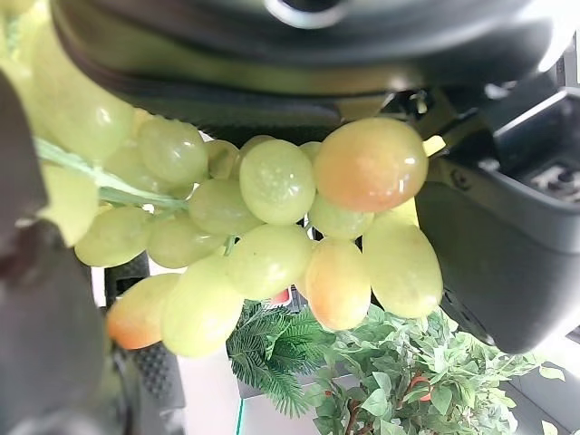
Seen from the camera, the spot at (368,164) lies at a depth of 61 mm.
Going straight from the spot at (343,133) to the spot at (184,43) covers 36 mm.
The spot at (295,160) is at a depth of 73 mm.
The distance from the spot at (432,189) to the spot at (102,188) is 89 mm.
Looking through the camera, the spot at (184,43) is about 45 mm away.
The spot at (343,133) is at a depth of 65 mm.
The z-distance from the camera to the spot at (102,188) is 78 mm.
The spot at (432,189) lies at roughly 67 mm from the camera.
